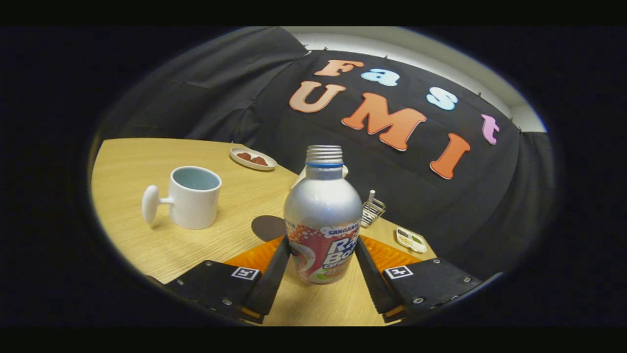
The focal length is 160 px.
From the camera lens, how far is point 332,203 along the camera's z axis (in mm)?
101

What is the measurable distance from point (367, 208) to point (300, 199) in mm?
458

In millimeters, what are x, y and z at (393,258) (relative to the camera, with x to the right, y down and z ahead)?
(52, 61, 92)

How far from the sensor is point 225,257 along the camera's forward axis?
0.543 feet

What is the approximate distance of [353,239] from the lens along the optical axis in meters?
0.118

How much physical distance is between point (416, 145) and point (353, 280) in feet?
2.386

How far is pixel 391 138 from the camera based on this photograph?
2.279 ft

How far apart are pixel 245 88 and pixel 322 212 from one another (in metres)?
0.974

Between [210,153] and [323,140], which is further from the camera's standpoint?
[323,140]

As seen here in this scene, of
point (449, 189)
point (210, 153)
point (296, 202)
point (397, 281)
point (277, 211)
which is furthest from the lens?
point (449, 189)

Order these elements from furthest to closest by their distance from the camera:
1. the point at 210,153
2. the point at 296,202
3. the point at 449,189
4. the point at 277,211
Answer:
the point at 449,189 → the point at 210,153 → the point at 277,211 → the point at 296,202

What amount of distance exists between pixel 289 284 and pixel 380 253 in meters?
0.147

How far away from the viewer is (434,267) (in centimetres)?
6.3

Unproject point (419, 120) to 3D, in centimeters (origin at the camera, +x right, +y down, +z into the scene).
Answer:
(50.1, -35.6, 63.0)

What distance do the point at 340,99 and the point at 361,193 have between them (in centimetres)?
57.3

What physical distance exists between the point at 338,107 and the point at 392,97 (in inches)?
11.54

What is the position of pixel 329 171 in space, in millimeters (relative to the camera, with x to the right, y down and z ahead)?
(7, -8, 106)

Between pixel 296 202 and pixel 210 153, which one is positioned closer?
pixel 296 202

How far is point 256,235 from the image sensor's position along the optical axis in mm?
247

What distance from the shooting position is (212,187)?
20.5 centimetres

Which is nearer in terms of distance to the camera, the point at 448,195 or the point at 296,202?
the point at 296,202

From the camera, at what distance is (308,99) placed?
0.770 metres

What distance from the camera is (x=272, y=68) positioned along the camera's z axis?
0.701 meters
